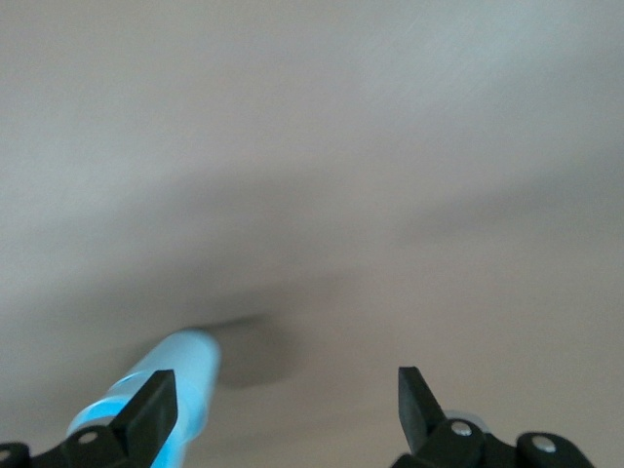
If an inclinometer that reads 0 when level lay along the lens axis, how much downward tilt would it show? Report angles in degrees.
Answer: about 73 deg
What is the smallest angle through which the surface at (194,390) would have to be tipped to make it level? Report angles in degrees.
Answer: about 86 deg
